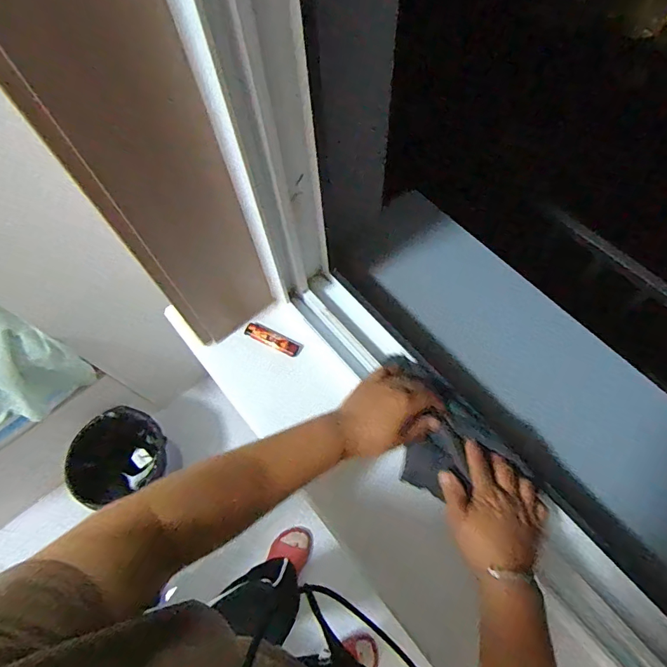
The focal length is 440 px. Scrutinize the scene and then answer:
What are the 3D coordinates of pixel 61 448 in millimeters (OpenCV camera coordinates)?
(-753, 318, 1226)

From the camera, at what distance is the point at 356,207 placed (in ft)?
1.968

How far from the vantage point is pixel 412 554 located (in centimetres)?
60.2

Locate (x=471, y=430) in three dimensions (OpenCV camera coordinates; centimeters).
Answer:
(16.3, 11.4, 52.2)

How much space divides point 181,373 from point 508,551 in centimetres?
121.5

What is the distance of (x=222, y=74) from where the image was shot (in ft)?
1.017

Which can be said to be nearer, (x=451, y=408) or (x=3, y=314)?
(x=451, y=408)

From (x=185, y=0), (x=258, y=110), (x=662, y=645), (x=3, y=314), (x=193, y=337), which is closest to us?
(x=185, y=0)

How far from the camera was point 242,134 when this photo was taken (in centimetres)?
35.8

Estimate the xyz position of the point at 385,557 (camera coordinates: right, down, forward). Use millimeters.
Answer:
(71, 309, 610)

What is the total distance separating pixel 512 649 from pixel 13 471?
1274mm

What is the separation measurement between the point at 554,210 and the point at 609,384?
0.285 meters

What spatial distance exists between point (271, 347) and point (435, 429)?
245 millimetres

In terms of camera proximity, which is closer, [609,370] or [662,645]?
[662,645]

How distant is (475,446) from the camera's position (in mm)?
513

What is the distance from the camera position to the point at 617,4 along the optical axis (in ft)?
1.769

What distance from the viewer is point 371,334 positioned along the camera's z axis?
605 mm

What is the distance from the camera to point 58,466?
1.234 meters

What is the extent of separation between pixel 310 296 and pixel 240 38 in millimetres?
356

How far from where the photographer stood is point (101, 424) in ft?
4.094

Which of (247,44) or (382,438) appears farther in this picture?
(382,438)

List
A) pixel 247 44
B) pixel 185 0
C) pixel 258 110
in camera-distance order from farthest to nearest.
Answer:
1. pixel 258 110
2. pixel 247 44
3. pixel 185 0

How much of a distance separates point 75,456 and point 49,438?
8.8 cm
